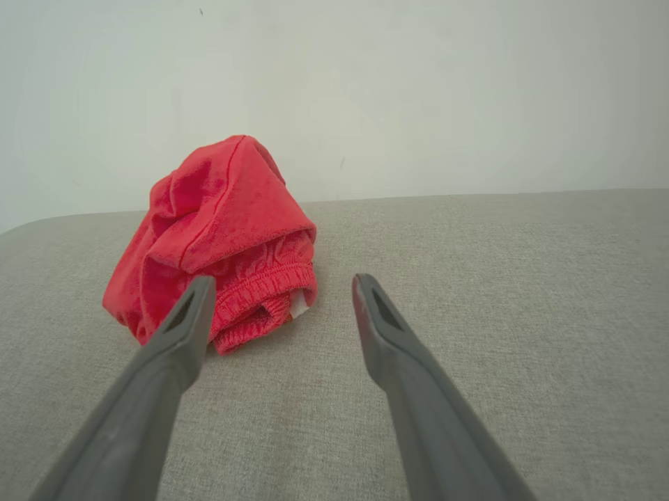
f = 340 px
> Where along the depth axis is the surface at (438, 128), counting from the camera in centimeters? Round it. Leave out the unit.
56
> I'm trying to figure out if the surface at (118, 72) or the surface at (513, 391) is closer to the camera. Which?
surface at (513, 391)
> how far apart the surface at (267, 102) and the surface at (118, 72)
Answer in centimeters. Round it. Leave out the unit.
27
